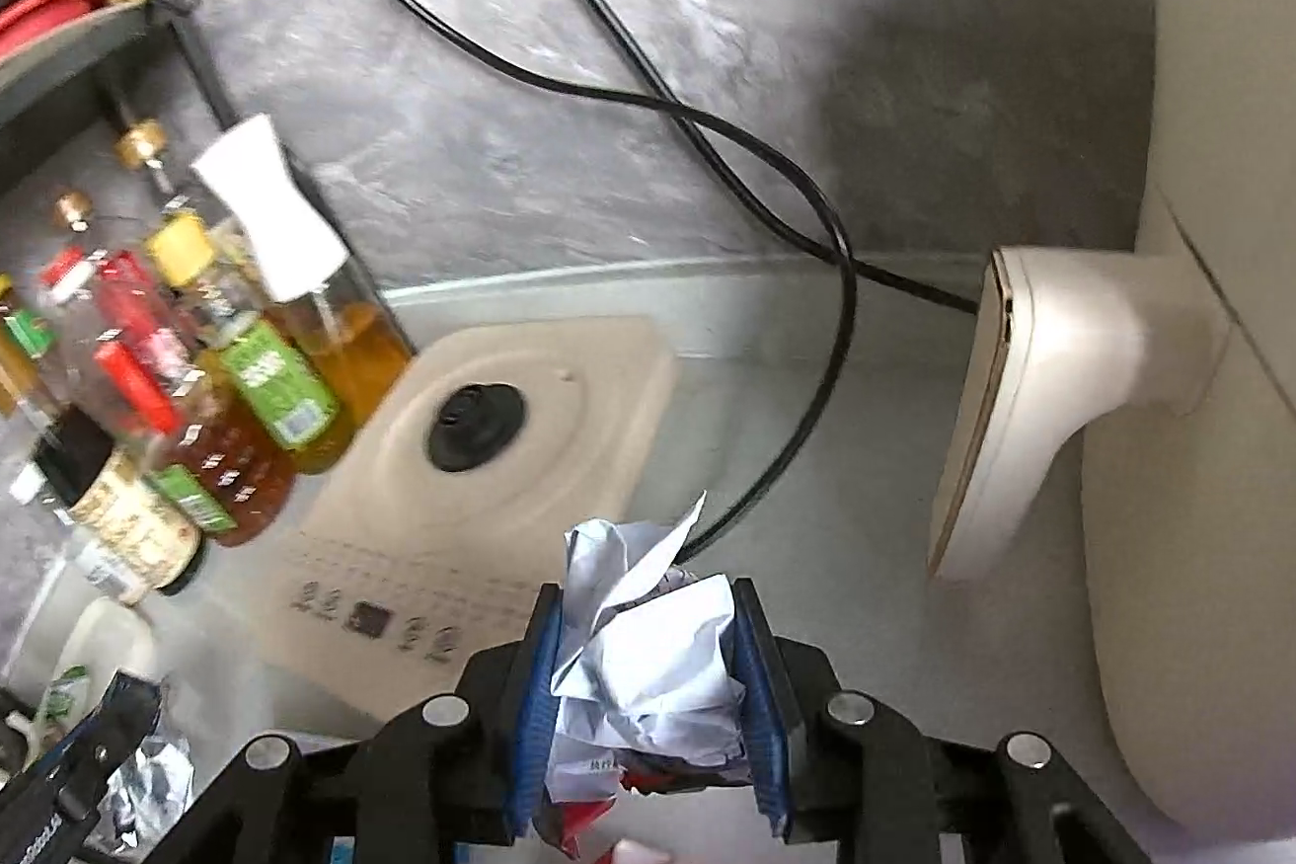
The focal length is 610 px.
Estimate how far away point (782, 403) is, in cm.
28.4
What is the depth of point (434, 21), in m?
0.218
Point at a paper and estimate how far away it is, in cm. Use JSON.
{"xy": [640, 679], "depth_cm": 9.2}
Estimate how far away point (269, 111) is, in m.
0.285
